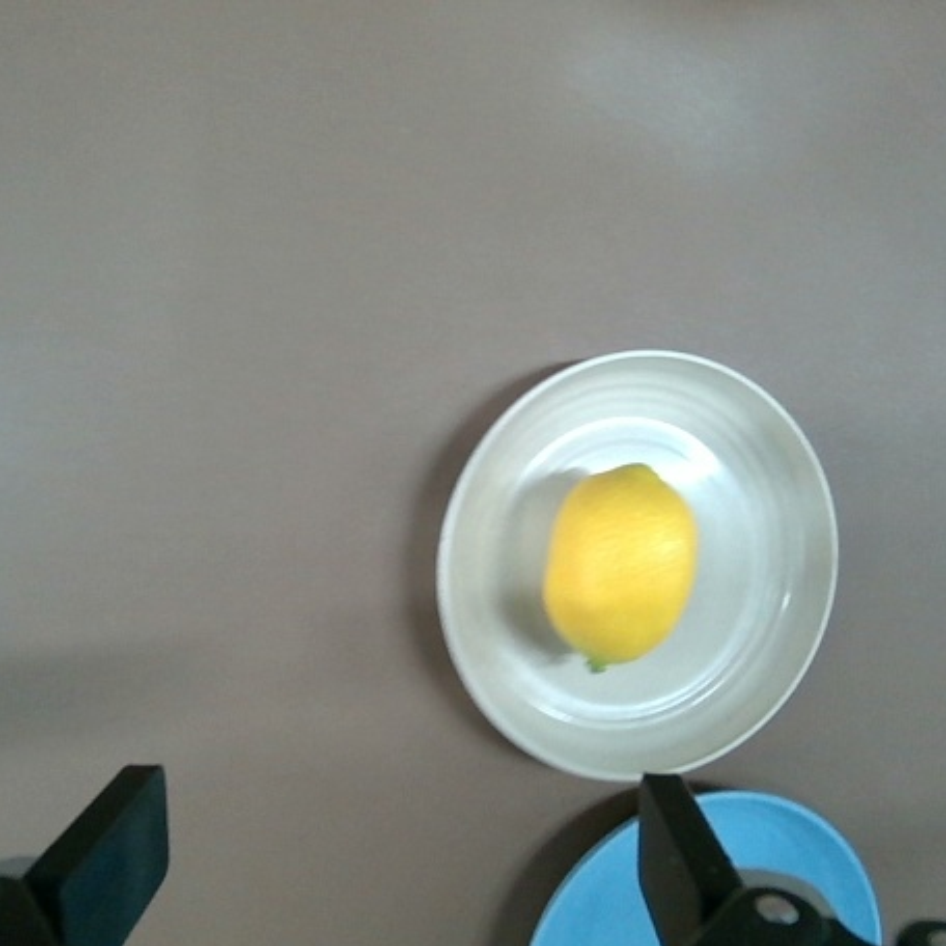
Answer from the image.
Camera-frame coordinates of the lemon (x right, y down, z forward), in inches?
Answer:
[2.6, 1.0, 12.5]
